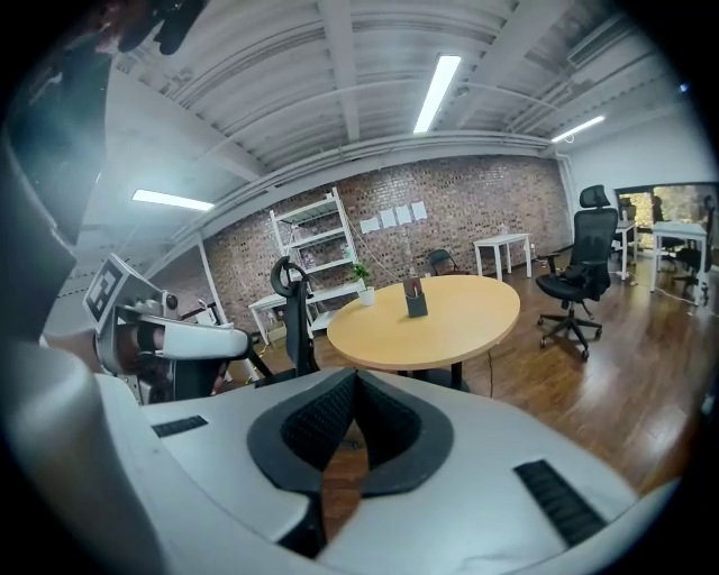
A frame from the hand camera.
Question: closer to camera: the point at (388, 138) or the round table at (471, 320)?
1. the round table at (471, 320)
2. the point at (388, 138)
Answer: 1. the round table at (471, 320)

Question: Estimate the distance that separates the round table at (471, 320) and the pen holder at (416, 300).
1. 0.16 m
2. 0.23 m
Answer: 2. 0.23 m

Question: Report the depth value at the pen holder at (416, 300).
1. 0.99 m
2. 0.69 m
3. 1.41 m
Answer: 2. 0.69 m

Question: What's the camera's distance to the point at (492, 152)?
1. 1.33 m
2. 2.20 m
Answer: 2. 2.20 m

Question: please estimate depth for the point at (214, 247)
1. 5.16 m
2. 9.36 m
3. 1.57 m
4. 2.84 m
Answer: 4. 2.84 m

